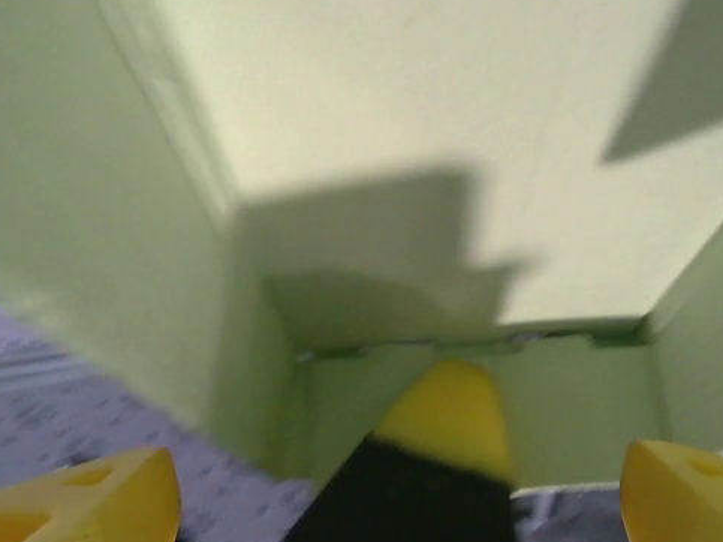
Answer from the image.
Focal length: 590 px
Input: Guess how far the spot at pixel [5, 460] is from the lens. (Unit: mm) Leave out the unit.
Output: 752
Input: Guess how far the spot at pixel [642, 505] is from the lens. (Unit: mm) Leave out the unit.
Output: 86
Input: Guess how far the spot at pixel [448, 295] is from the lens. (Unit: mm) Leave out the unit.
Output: 146
